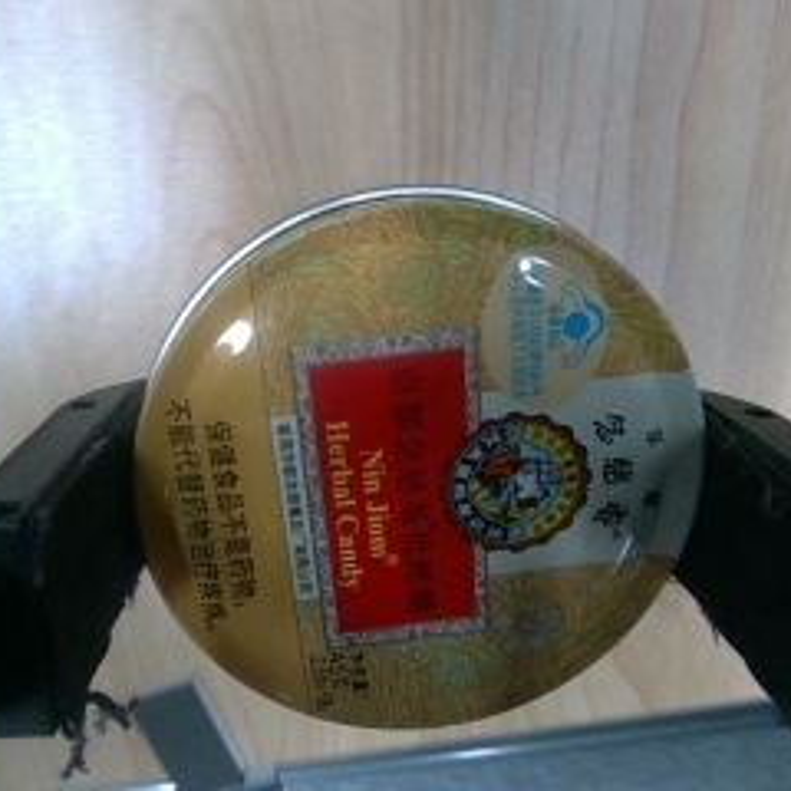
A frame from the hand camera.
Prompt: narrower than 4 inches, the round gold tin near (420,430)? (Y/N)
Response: Y

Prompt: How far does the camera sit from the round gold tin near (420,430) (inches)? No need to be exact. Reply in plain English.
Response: The camera is 3 inches from the round gold tin near (420,430).

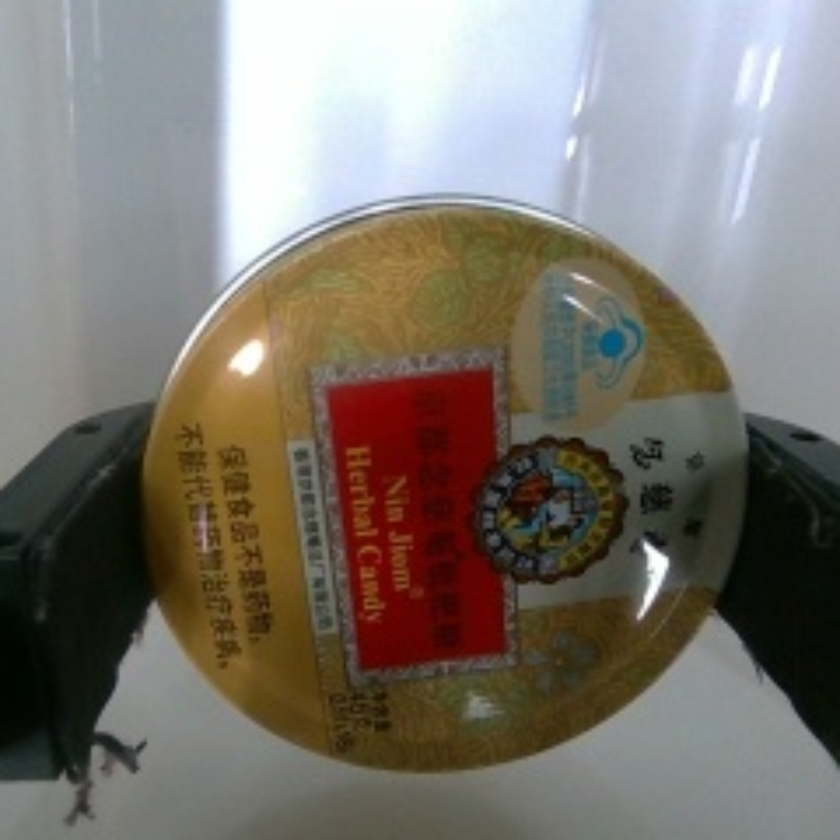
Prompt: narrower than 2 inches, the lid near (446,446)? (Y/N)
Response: N

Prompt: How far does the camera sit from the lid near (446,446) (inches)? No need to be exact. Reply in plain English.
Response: The camera is 3 inches from the lid near (446,446).

